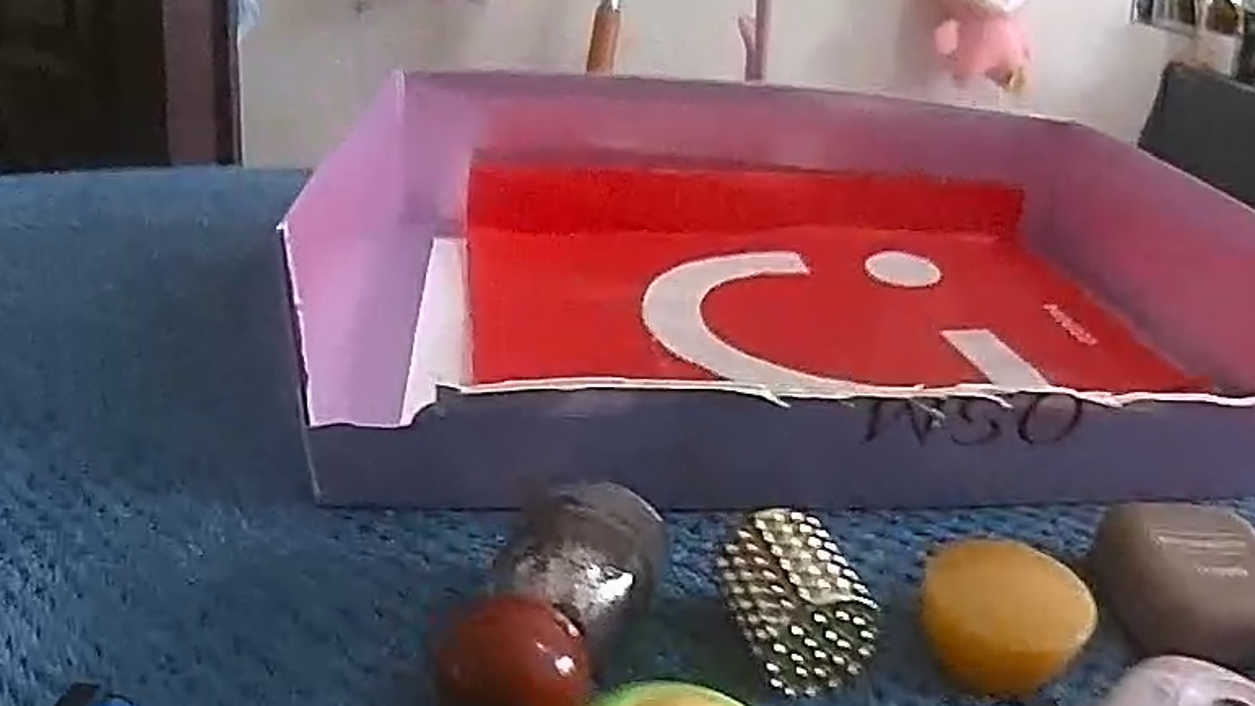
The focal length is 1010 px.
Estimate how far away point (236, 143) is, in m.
0.786
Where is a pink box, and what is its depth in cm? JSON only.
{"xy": [1234, 295], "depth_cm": 30.1}
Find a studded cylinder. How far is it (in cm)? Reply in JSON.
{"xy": [792, 589], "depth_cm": 17.9}
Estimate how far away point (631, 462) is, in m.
0.222
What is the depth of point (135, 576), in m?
0.206
